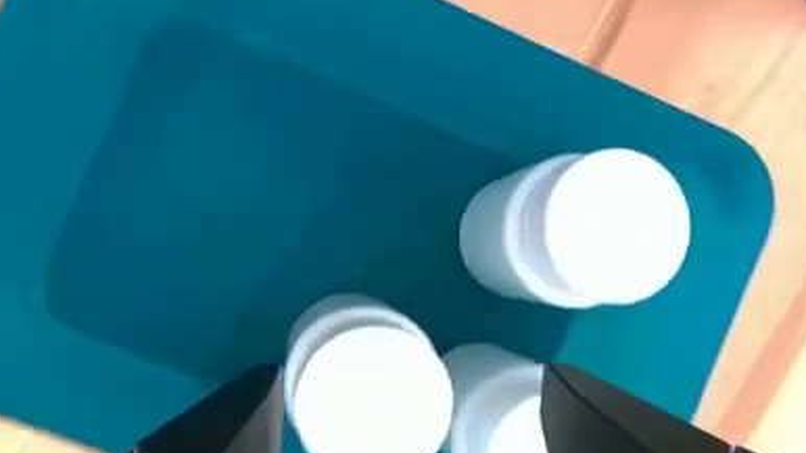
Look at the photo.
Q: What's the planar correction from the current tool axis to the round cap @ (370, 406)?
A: The sideways and vertical offset from the gripper's axis to the round cap @ (370, 406) is 1 cm to the left and 2 cm down.
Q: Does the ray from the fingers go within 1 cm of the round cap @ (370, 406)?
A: no
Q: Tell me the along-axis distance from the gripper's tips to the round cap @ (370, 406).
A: The approach-axis offset between the TCP and the round cap @ (370, 406) is 4 cm.
